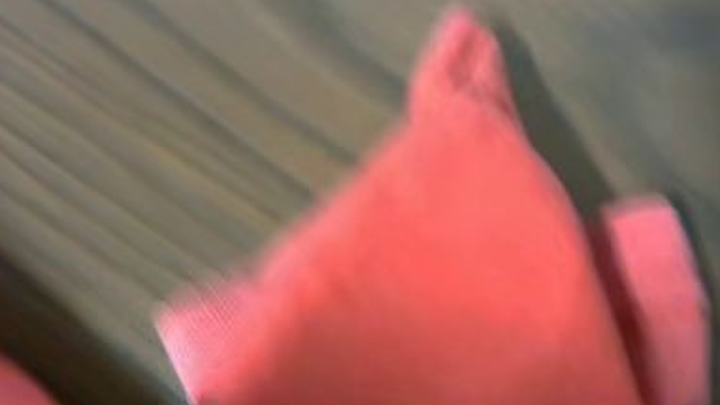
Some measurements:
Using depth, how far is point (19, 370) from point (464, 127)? 102 mm
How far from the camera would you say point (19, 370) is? 129 mm
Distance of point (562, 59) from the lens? 126 mm
